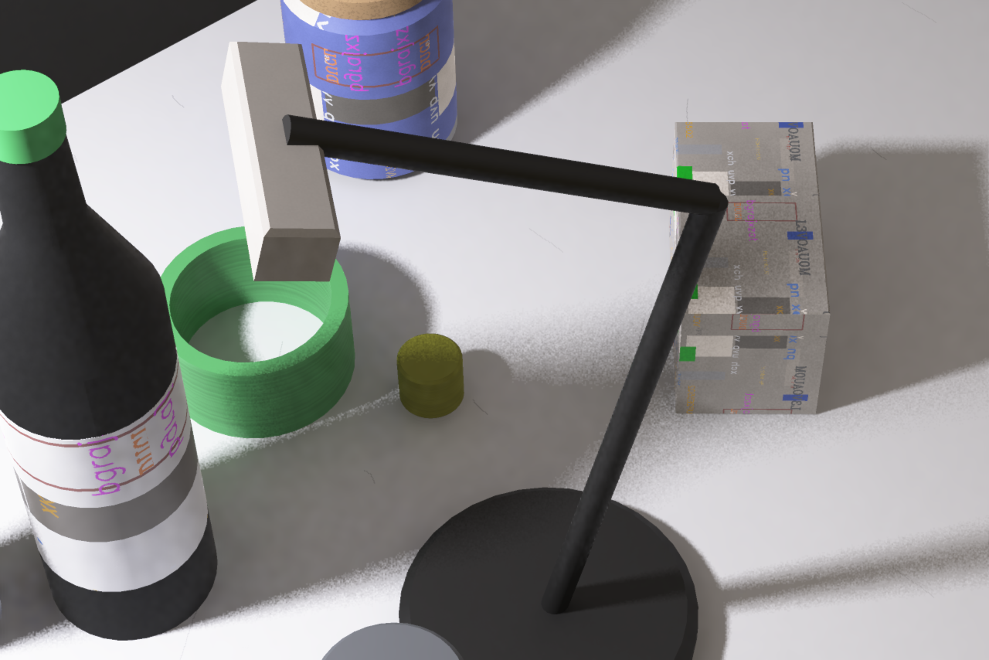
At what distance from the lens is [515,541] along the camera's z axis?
3.445 feet

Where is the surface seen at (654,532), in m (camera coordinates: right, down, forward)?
(0.071, 0.090, 1.052)

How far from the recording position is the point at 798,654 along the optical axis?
1.03 m

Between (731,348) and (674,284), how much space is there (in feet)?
0.70

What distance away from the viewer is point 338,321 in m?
1.09

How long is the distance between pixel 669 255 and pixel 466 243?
102 millimetres

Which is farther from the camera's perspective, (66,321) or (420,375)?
(420,375)

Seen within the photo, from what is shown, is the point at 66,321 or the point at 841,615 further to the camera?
the point at 841,615

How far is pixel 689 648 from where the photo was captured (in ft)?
3.34

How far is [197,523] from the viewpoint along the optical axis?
1.02 m

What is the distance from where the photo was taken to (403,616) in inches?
40.54

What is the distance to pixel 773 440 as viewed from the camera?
1.10 meters

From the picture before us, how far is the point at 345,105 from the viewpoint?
45.90 inches

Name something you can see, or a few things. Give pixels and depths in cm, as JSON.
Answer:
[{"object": "bottle", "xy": [93, 392], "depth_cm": 90.5}]

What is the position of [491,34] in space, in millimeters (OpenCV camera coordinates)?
(-2, -161, 1279)

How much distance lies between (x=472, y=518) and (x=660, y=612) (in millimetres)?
96

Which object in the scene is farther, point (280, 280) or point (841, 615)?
point (841, 615)

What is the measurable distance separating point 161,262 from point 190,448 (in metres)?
0.21
